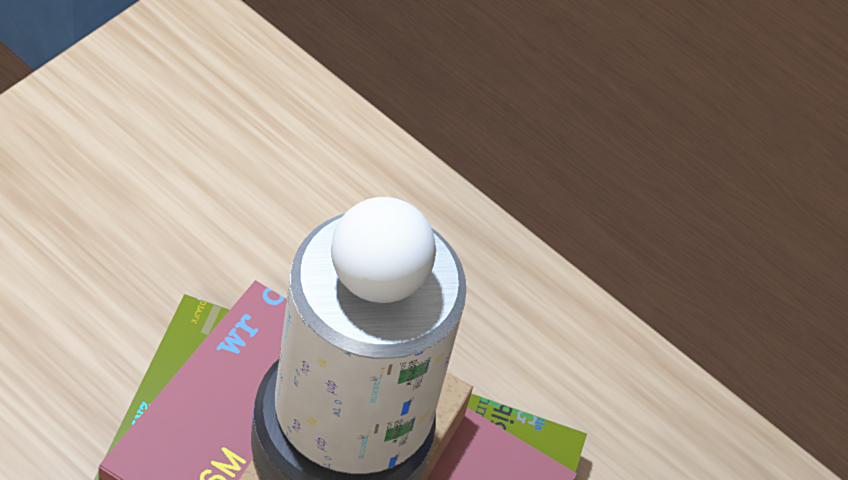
Input: Looking at this photo, would you say the ball at (383, 250) is nearer to the camera than the point at (729, 360)? Yes or no?
Output: Yes
Input: Looking at this photo, would you say the can at (363, 360) is nearer to the camera than the point at (226, 334)? Yes or no?
Output: Yes
Input: Looking at this photo, would you say the point at (515, 138) is nearer to the camera than the point at (474, 391)? Yes or no?
Output: No
Input: Distance of the point at (261, 314) from the lens?
Output: Maybe 96.8cm.
Input: How far from the can at (363, 360) is the point at (474, 391)?
Output: That's roughly 24.3cm.
